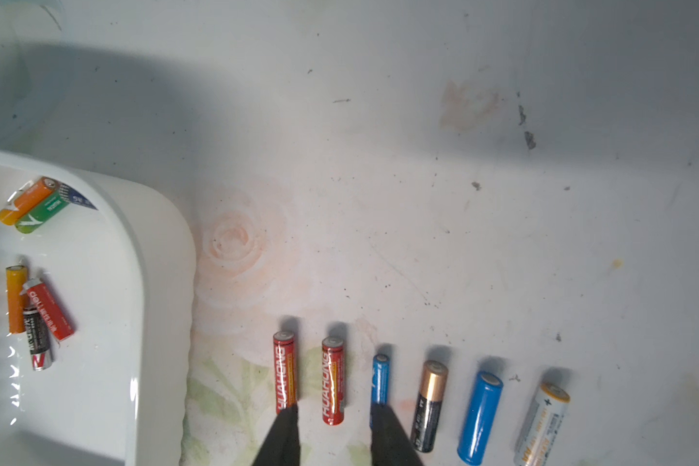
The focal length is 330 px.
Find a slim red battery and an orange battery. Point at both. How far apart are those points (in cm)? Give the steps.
Slim red battery: at (285, 340), depth ~ 19.4 cm
Orange battery: at (17, 274), depth ~ 21.8 cm
Offset across the image ~ 18.6 cm
Depth offset = 21.8 - 19.4 = 2.4 cm
Total distance = sqrt(offset across the image**2 + depth offset**2) = sqrt(18.6**2 + 2.4**2) = 18.8 cm
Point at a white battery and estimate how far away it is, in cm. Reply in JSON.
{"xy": [550, 403], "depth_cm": 17.6}
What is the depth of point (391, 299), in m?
0.192
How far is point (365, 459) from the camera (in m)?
0.211
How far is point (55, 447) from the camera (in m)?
0.247
